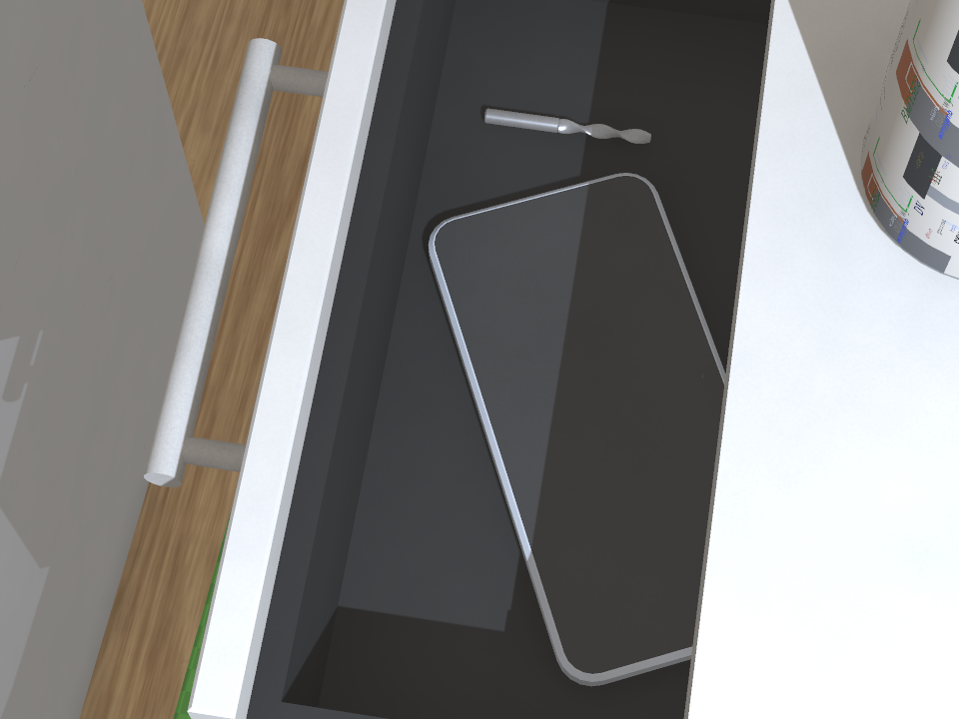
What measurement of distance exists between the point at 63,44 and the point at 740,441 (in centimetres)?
113.7

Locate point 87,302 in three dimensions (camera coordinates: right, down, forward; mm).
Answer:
(-334, -49, 1744)

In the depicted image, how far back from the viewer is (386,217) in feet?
1.948

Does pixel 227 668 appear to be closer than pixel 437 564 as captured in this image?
Yes

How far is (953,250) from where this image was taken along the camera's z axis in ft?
1.677

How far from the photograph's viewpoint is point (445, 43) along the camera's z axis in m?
0.684

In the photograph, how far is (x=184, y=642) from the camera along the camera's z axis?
201.8 cm

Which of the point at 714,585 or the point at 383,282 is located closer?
the point at 714,585

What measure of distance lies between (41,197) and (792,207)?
3.660 feet

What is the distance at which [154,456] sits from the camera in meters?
0.577

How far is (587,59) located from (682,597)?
19.3 centimetres

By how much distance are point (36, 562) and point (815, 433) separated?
1324 millimetres

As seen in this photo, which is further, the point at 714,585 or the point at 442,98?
the point at 442,98

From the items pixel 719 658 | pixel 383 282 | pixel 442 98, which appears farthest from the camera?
pixel 442 98

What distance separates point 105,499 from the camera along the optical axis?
192.8cm

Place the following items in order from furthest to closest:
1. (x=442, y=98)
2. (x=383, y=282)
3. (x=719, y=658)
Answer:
1. (x=442, y=98)
2. (x=383, y=282)
3. (x=719, y=658)

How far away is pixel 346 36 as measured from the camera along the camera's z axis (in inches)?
22.90

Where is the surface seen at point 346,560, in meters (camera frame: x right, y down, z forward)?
(-0.040, 0.061, 0.617)

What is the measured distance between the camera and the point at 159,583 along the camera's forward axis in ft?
6.702

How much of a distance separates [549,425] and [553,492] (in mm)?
22

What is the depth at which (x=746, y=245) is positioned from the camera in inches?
20.95

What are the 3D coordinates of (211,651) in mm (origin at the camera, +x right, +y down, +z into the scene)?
(-67, 73, 509)
